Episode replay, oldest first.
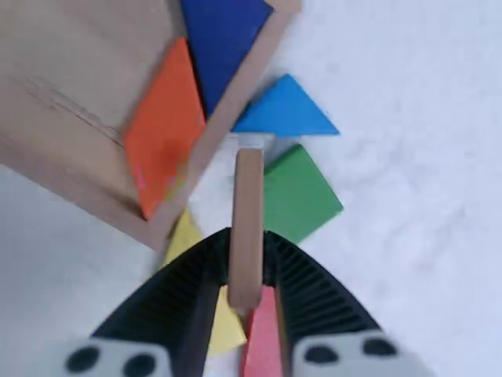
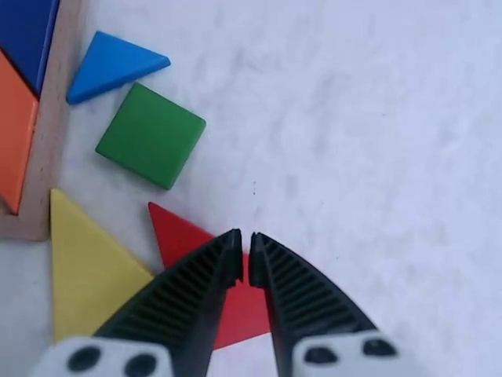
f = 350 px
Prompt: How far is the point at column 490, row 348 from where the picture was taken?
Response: 170 millimetres

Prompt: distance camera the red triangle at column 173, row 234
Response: 156 millimetres

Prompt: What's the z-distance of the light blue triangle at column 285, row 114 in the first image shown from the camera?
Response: 151 millimetres

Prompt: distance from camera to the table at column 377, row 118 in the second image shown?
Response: 175 millimetres

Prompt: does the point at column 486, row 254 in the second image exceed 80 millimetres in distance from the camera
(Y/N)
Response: Y

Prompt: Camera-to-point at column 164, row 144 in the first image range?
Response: 148 millimetres

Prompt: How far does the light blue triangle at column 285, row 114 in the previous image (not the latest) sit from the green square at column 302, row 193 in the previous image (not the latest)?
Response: 35 millimetres

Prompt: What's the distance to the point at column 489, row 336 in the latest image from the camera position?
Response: 170 millimetres

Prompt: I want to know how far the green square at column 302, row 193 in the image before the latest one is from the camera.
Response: 157 millimetres

